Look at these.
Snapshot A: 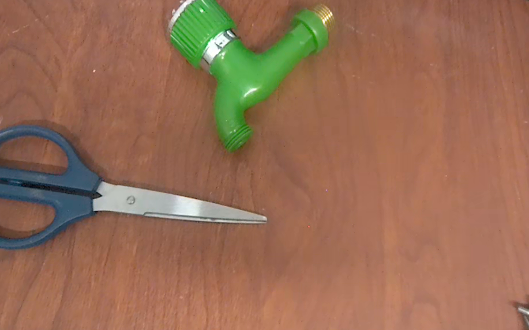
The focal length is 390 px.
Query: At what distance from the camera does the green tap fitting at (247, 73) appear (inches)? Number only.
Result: 9.3
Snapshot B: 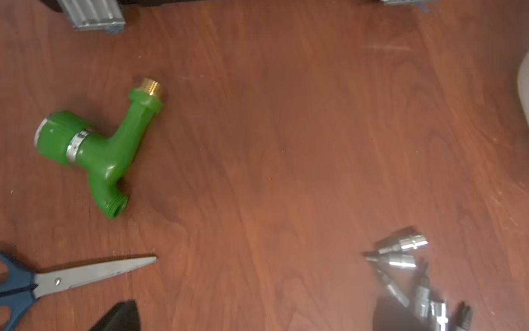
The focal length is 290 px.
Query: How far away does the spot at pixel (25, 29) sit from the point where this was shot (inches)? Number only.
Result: 10.7
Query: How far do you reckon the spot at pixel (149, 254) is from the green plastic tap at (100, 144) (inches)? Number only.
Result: 3.6
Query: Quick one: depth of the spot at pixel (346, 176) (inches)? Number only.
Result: 9.4
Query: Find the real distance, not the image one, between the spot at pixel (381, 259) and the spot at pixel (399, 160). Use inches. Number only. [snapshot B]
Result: 2.9
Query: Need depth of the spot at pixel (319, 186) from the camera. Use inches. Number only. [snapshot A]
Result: 9.6
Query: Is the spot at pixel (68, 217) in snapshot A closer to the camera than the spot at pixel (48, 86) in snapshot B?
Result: yes
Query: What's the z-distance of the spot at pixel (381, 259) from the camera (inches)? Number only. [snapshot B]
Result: 8.9
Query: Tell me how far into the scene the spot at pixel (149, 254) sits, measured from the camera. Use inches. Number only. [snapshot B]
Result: 9.5
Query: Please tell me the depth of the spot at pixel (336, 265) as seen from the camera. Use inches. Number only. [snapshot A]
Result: 9.1
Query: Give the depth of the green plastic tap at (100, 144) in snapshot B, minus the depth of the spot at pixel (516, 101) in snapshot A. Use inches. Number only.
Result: -1.4
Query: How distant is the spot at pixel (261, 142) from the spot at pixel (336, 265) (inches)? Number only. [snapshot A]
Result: 3.4
